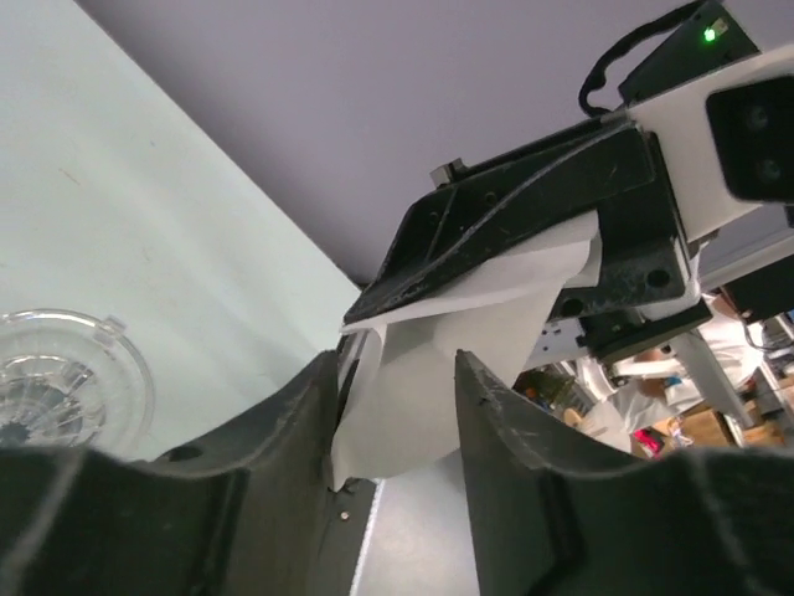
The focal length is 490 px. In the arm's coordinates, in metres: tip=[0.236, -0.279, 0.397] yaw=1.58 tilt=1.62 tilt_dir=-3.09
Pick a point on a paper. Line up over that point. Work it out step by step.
Paper: at (398, 427)
Spot straight below the gripper: (9, 588)
Error right in the picture ≈ 0.027 m
Error up in the picture ≈ -0.003 m
Picture right, in the arm's axes = (cos(yaw), sin(yaw)) = (cos(1.58), sin(1.58)) = (-0.009, 1.000)
Picture up, in the arm's axes = (-sin(yaw), cos(yaw)) = (-1.000, -0.009)
Move = error right × picture right + error up × picture up = 0.027 × (-0.009, 1.000) + (-0.003) × (-1.000, -0.009) = (0.003, 0.027) m
New position = tip + move = (0.236, -0.279) + (0.003, 0.027) = (0.239, -0.252) m
Distance to move = √(0.003² + 0.027²) = 0.027 m
Lined up before the move (within 0.02 m)? 0.027 ≥ 0.02, so no
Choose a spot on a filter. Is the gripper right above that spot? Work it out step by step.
Filter: at (76, 381)
Spot straight below the gripper: (9, 588)
Error right in the picture ≈ -0.044 m, ignoring height (the point only appears right of the landing spot because of the viewpoint)
Error up in the picture ≈ 0.087 m
Picture right, in the arm's axes = (cos(yaw), sin(yaw)) = (cos(1.58), sin(1.58)) = (-0.009, 1.000)
Picture up, in the arm's axes = (-sin(yaw), cos(yaw)) = (-1.000, -0.009)
Move = error right × picture right + error up × picture up = -0.044 × (-0.009, 1.000) + 0.087 × (-1.000, -0.009) = (-0.087, -0.045) m
New position = tip + move = (0.236, -0.279) + (-0.087, -0.045) = (0.149, -0.324) m
Distance to move = √((-0.087)² + (-0.045)²) = 0.098 m
Lined up (within 0.02 m)? 0.098 ≥ 0.02, so no
